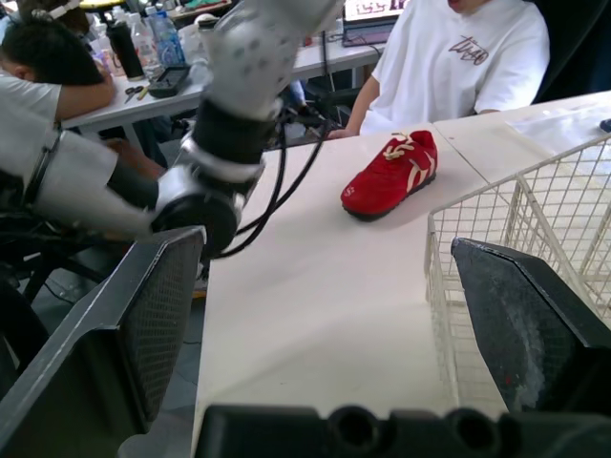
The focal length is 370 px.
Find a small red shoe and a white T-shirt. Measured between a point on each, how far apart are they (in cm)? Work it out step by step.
Small red shoe: at (404, 167), depth ≈ 48.1 cm
White T-shirt: at (451, 66), depth ≈ 88.3 cm
Gap across the image ≈ 37.9 cm
Depth gap = 88.3 − 48.1 = 40.2 cm
Straight-line distance = √(gap across the image² + depth gap²) = √(37.9² + 40.2²) = 55.2 cm
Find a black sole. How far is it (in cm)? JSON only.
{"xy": [368, 218], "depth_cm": 47.5}
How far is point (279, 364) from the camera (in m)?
0.333
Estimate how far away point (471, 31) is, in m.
0.864
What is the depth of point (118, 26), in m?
1.137
